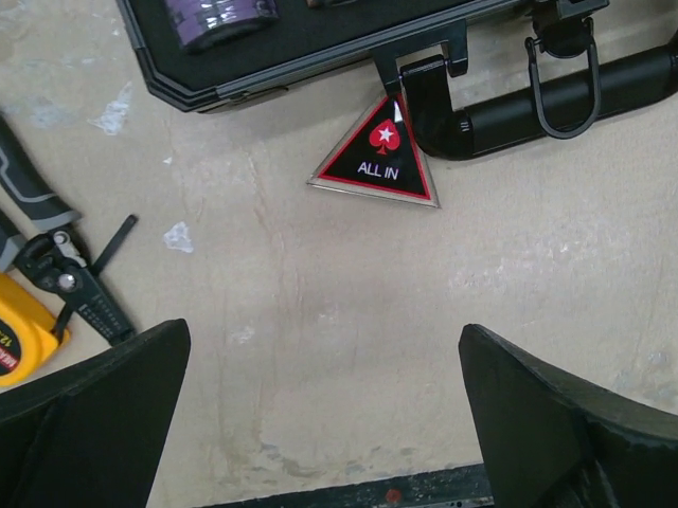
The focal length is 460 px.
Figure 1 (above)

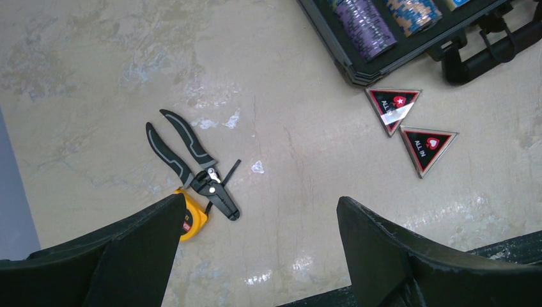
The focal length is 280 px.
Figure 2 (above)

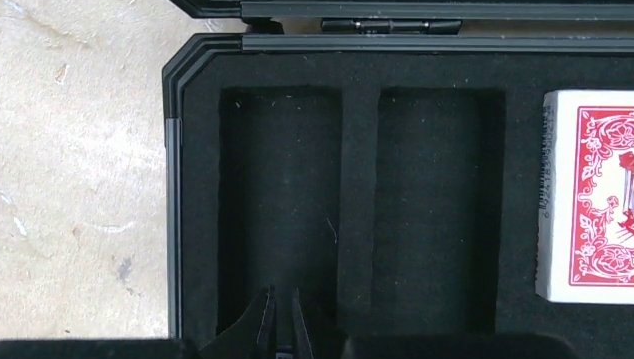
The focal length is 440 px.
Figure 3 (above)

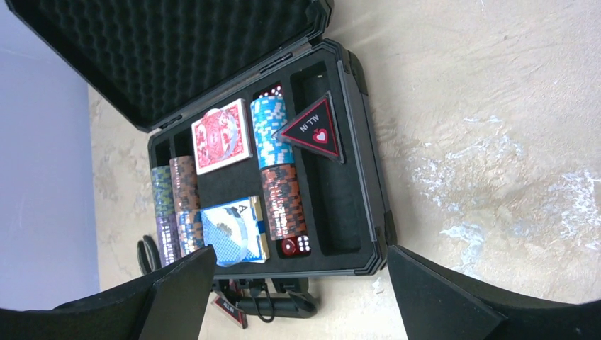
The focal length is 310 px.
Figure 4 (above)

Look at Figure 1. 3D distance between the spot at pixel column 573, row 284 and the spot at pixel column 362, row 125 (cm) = 14.4
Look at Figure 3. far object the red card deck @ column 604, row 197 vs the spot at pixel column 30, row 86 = spot at pixel column 30, row 86
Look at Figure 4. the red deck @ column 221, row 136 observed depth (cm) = 33.9
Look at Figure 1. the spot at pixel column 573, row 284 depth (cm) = 24.8
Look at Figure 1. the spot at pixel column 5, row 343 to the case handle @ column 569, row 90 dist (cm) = 31.5
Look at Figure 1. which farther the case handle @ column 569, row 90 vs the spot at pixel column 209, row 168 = spot at pixel column 209, row 168
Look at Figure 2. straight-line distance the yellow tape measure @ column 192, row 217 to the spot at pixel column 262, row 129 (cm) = 14.5
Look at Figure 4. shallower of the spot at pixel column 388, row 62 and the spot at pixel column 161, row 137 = spot at pixel column 388, row 62
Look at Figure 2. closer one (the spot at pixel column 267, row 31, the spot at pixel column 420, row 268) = spot at pixel column 420, row 268
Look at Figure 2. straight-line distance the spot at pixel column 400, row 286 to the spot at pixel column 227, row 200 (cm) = 30.0
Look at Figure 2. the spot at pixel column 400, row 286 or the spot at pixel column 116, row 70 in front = spot at pixel column 400, row 286
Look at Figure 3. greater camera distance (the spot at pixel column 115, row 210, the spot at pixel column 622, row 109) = spot at pixel column 115, row 210
